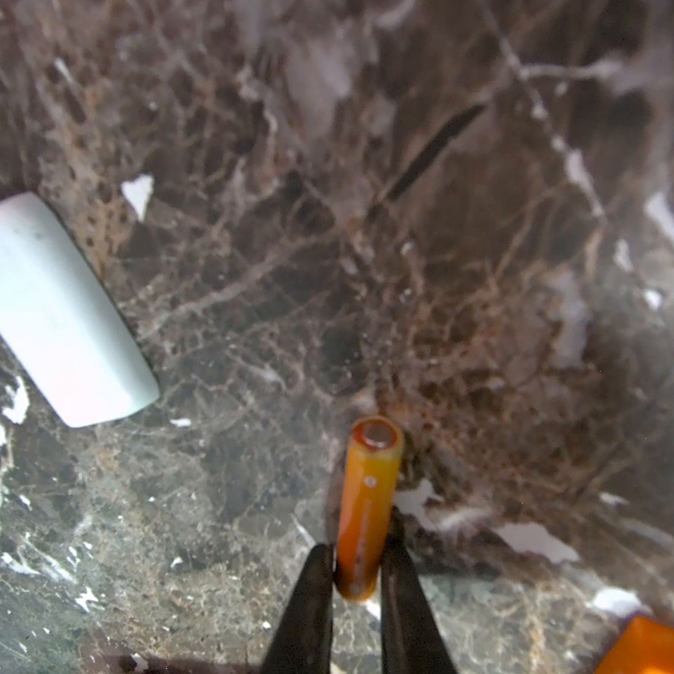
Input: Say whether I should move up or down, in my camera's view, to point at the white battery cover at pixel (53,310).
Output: up
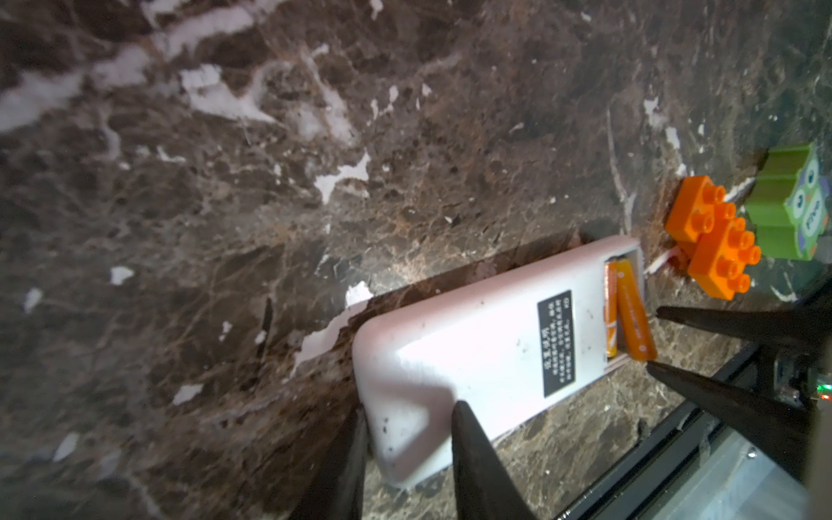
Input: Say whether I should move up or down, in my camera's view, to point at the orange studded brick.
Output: up
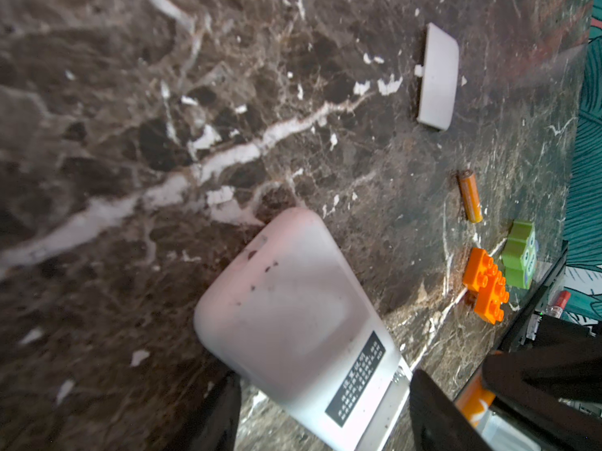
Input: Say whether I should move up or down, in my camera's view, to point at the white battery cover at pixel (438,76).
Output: up
